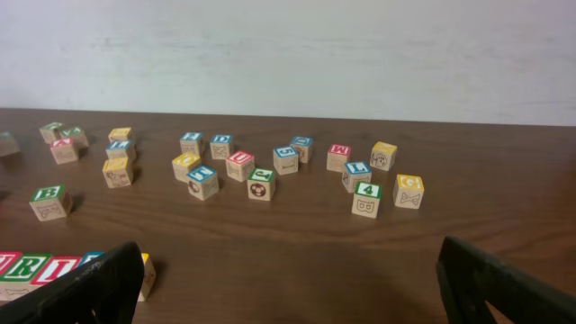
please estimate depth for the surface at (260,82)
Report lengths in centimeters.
59.9
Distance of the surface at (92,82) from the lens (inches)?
24.7
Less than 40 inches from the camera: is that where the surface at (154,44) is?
Yes.
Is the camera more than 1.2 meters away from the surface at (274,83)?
No.
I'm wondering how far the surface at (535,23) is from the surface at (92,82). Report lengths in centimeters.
87.0
